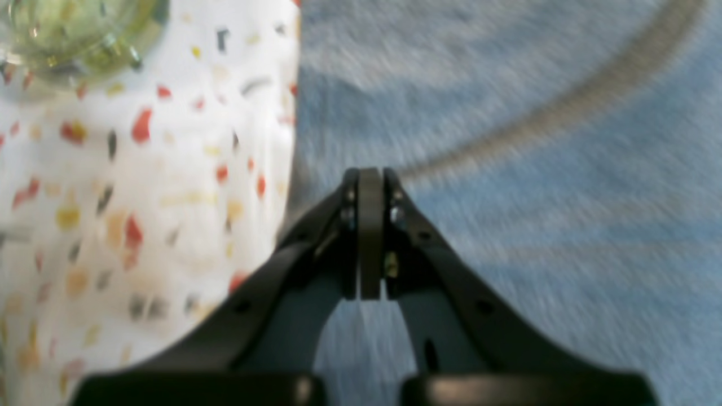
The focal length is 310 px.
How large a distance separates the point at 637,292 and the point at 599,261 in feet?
0.083

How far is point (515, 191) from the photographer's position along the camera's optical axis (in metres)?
0.167

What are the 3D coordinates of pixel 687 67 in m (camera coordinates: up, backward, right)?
(0.082, -0.176, 0.189)

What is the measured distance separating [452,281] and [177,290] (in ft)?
0.482

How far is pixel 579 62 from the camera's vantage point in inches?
6.82

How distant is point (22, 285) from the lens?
0.502ft

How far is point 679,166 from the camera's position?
6.74 inches

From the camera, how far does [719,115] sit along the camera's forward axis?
175mm

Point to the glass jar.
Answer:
[67,34]

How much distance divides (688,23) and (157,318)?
1.119 feet

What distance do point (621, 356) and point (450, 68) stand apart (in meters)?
0.177

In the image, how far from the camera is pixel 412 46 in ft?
0.560

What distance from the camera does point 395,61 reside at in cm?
17.0

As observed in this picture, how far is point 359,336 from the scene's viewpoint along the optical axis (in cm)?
15.8

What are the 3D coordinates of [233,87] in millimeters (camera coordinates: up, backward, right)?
(64, -165, -72)

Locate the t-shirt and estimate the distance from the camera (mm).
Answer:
[535,197], 167 mm
